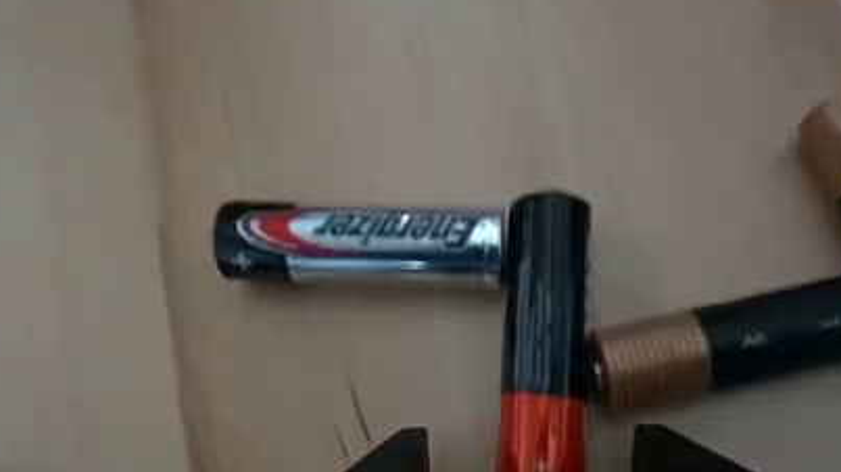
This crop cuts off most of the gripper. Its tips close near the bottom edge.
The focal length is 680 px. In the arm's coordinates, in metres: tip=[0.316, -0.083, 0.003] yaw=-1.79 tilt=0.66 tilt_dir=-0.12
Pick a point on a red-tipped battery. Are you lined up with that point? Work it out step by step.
Red-tipped battery: at (543, 347)
Going straight down, the gripper lands at: (534, 456)
Gap right in the image ≈ 0.002 m
Gap up in the image ≈ 0.016 m
Image right, in the arm's axes = (cos(yaw), sin(yaw)) = (cos(-1.79), sin(-1.79)) = (-0.217, -0.976)
Image up, in the arm's axes = (-sin(yaw), cos(yaw)) = (0.976, -0.217)
Move = gap right × image right + gap up × image up = 0.002 × (-0.217, -0.976) + 0.016 × (0.976, -0.217) = (0.015, -0.005) m
Goal = tip + move = (0.316, -0.083) + (0.015, -0.005) = (0.331, -0.088) m
Length of the move = √(0.015² + (-0.005)²) = 0.016 m
Lined up (within 0.02 m)? 0.016 < 0.02, so yes
